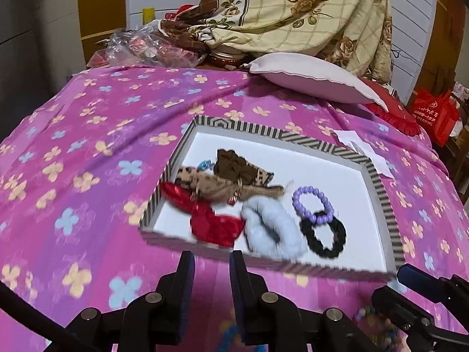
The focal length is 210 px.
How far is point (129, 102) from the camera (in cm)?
45.1
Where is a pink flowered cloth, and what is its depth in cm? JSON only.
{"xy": [75, 175], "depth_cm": 28.1}
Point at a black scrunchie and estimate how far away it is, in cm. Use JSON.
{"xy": [306, 226], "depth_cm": 24.6}
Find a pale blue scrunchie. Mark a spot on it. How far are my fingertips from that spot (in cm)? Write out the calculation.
Where the fingertips would meet: pixel (212, 258), depth ≈ 13.1 cm
Pale blue scrunchie: pixel (271, 223), depth ≈ 20.8 cm
Ahead = object depth - fingertip depth = 20.8 - 13.1 = 7.7 cm
Right of the fingertips ≈ 5.9 cm
Down from the fingertips ≈ -1.3 cm
Total distance = √(ahead² + right² + down²) = √(7.7² + 5.9² + (-1.3)²) = 9.8 cm
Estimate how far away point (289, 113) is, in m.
0.452
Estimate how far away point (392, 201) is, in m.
0.303
